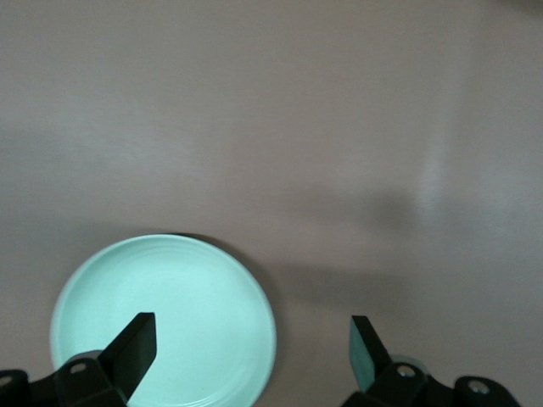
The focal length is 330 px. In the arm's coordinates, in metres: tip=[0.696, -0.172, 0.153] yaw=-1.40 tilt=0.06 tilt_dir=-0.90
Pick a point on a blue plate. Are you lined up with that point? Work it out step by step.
Blue plate: pixel (215, 326)
Spot straight below the gripper: (255, 261)
Offset right in the picture ≈ -0.039 m
Offset up in the picture ≈ -0.063 m
Picture right, in the arm's axes = (cos(yaw), sin(yaw)) = (cos(-1.40), sin(-1.40)) = (0.170, -0.985)
Picture up, in the arm's axes = (-sin(yaw), cos(yaw)) = (0.985, 0.170)
Move = offset right × picture right + offset up × picture up = -0.039 × (0.170, -0.985) + (-0.063) × (0.985, 0.170) = (-0.069, 0.028) m
Target = tip + move = (0.696, -0.172) + (-0.069, 0.028) = (0.627, -0.144) m
Distance to move = √((-0.069)² + 0.028²) = 0.074 m
Lined up (within 0.02 m)? 0.074 ≥ 0.02, so no
